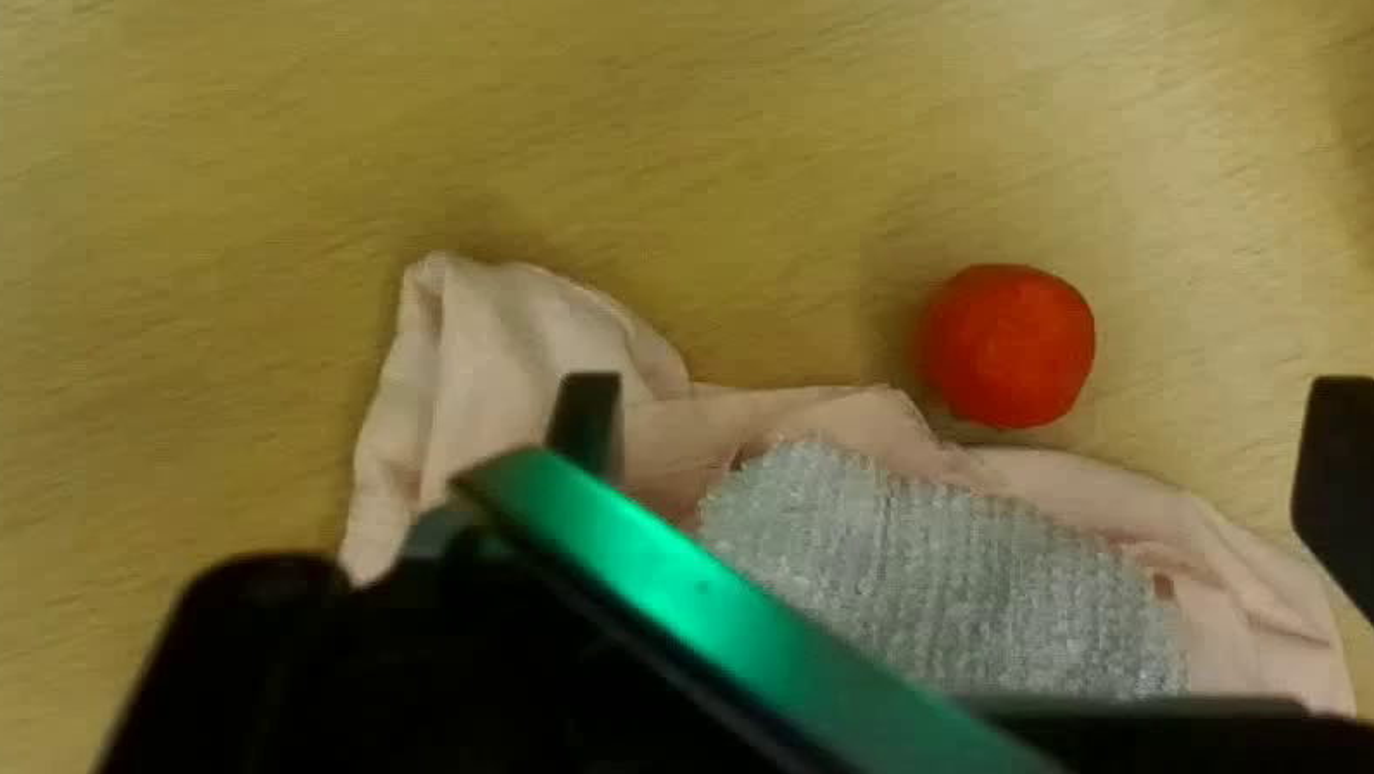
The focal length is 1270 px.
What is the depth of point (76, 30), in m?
0.355
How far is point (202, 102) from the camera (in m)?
0.357
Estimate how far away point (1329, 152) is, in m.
0.374
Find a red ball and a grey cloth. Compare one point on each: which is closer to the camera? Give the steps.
Red ball: pixel (1007, 342), depth ≈ 33.3 cm
Grey cloth: pixel (929, 570), depth ≈ 26.4 cm
Depths: 26.4 < 33.3
Answer: grey cloth
